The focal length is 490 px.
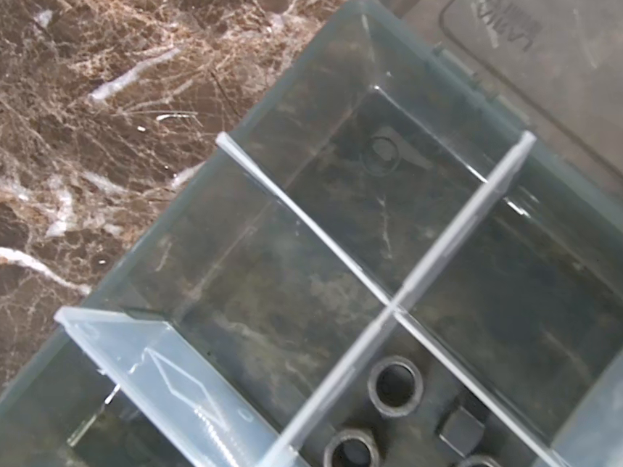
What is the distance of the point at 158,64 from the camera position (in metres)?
0.239

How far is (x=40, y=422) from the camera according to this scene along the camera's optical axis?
189 millimetres

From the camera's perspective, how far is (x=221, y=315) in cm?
20.7

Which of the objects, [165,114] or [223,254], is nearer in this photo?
[223,254]

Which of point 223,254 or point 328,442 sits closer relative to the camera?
point 328,442

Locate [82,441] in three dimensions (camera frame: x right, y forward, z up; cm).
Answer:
(-8.6, 21.0, -7.7)

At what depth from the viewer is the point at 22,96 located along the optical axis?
251 mm

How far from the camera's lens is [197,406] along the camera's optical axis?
0.531 feet

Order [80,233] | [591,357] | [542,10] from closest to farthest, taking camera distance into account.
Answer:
[591,357] → [542,10] → [80,233]

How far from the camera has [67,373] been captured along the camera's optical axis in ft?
0.596

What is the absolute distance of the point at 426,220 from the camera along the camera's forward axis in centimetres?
19.2

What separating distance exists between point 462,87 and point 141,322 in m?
0.135

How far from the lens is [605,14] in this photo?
0.192 metres

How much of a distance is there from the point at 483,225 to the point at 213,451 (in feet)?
0.395

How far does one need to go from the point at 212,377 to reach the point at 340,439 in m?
0.053

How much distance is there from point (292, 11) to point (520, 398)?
18.2cm

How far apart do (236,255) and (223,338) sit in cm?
3.1

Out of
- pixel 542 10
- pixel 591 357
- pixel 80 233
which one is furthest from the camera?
pixel 80 233

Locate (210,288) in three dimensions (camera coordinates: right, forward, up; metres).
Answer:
(-0.038, 0.210, -0.022)

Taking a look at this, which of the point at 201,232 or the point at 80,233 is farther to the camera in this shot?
the point at 80,233

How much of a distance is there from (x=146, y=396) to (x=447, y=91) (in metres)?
0.127

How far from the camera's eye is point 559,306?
0.173 meters

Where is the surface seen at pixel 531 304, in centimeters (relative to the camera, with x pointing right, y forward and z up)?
(8.6, 17.6, -2.6)
